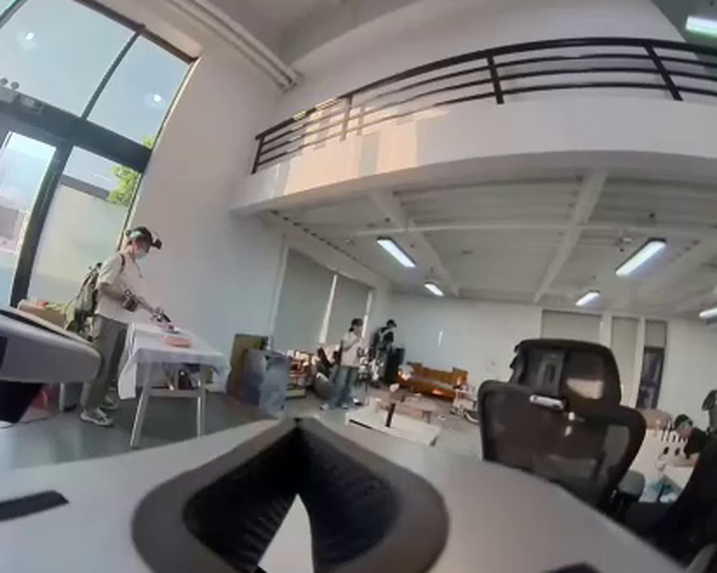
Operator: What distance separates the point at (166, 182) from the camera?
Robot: 245.6 cm
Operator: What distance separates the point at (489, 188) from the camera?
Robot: 250.6 cm
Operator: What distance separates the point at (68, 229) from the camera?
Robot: 169.4 cm
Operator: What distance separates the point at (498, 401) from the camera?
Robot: 78.8 cm
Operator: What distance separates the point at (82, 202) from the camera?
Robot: 179.2 cm
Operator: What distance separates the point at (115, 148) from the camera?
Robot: 197.9 cm
